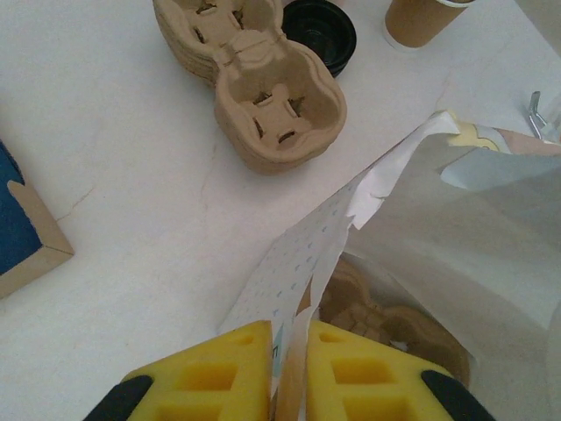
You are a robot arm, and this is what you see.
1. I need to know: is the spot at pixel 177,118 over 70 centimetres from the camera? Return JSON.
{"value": false}
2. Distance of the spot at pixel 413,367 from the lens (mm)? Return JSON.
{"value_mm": 65}
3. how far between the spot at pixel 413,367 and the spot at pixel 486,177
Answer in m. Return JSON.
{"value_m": 0.11}
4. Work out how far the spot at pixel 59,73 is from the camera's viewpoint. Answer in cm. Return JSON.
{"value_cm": 35}
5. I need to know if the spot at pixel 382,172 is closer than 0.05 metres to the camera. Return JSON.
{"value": false}
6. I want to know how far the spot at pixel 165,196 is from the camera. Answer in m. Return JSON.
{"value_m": 0.34}
